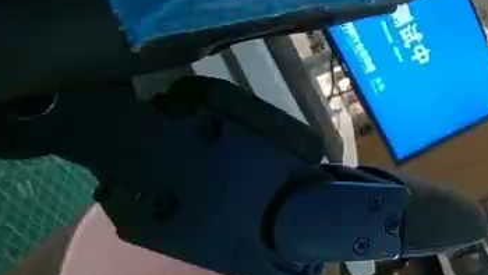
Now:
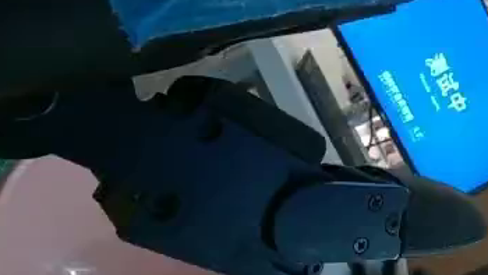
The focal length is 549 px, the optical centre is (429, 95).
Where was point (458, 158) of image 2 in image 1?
[420, 111]
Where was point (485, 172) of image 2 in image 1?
[447, 125]
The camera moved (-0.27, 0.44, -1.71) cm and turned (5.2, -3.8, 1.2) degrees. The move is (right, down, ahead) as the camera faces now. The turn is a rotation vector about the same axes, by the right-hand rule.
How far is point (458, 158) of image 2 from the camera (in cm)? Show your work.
Same point in image 1: (420, 111)
Lens distortion: small
Corrected for the turn = (420, 111) rotated by (-5.2, 3.8, -1.2) degrees = (457, 161)
Parallax in y = 161 - 158 = 3 px, too small to triangulate
Estimated depth ≈ 134.5 cm
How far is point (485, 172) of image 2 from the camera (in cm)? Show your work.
Same point in image 1: (447, 125)
Lens distortion: small
Corrected for the turn = (447, 125) rotated by (-5.2, 3.8, -1.2) degrees = (485, 175)
Parallax in y = 175 - 172 = 3 px, too small to triangulate
Estimated depth ≈ 135.8 cm
